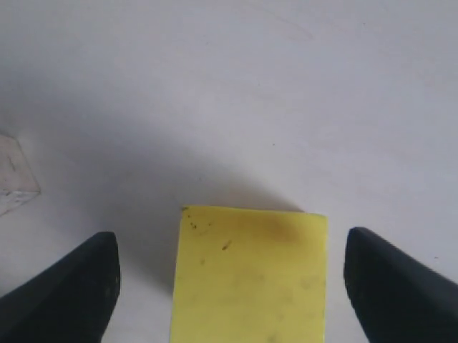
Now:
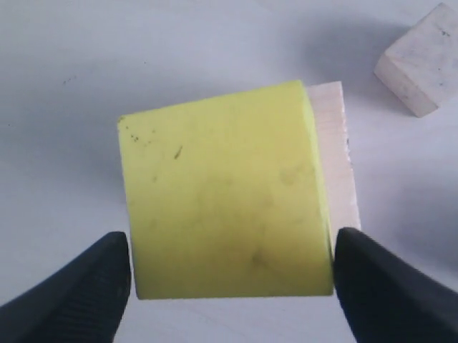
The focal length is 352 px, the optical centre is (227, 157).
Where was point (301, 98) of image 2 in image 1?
moved
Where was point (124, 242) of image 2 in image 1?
on the gripper
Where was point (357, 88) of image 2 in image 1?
out of view
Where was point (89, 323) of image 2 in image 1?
on the gripper
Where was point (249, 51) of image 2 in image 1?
out of view
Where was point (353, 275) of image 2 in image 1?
on the gripper
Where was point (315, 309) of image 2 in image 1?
out of view
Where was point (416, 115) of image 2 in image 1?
out of view
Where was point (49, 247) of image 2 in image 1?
out of view
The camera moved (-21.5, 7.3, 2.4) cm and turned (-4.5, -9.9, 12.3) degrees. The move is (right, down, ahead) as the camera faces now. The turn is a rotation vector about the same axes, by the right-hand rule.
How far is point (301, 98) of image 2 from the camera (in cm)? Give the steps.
Match in image 1: it moved, so can't triangulate
Estimated depth ≈ 9.9 cm
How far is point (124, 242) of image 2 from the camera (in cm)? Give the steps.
Match in image 1: it moves with the camera, so can't triangulate
Estimated depth ≈ 11.3 cm
